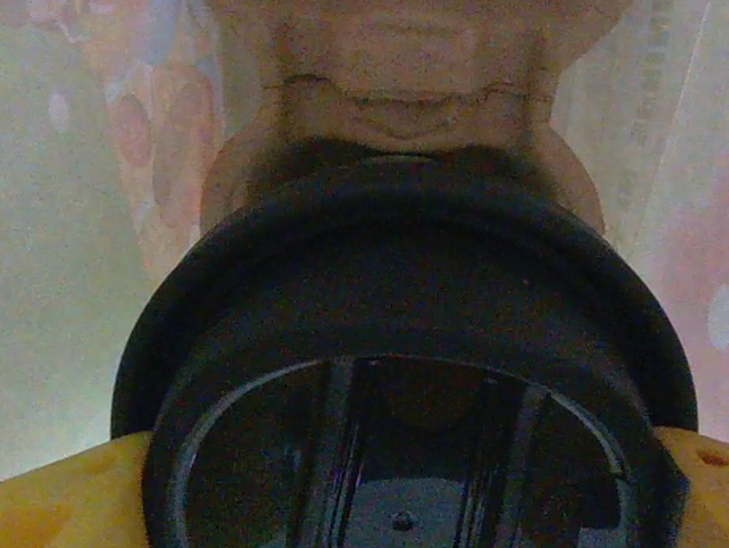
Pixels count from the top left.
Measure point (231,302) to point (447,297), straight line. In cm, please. Just about 3.0 cm.
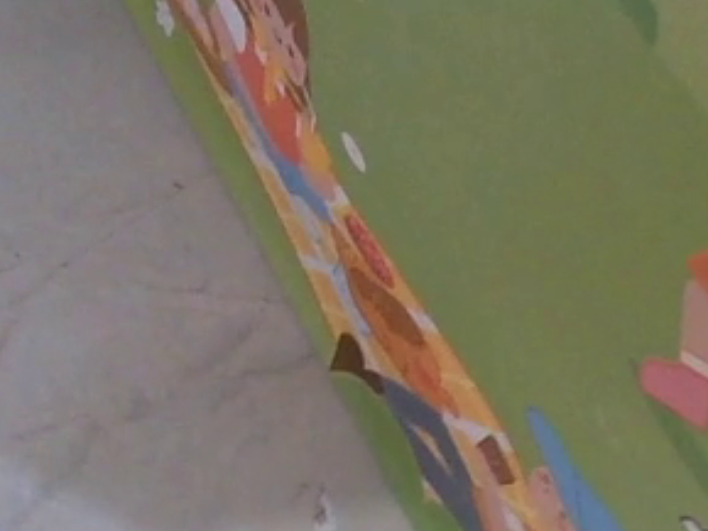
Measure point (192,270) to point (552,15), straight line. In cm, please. Just about 15.4 cm.
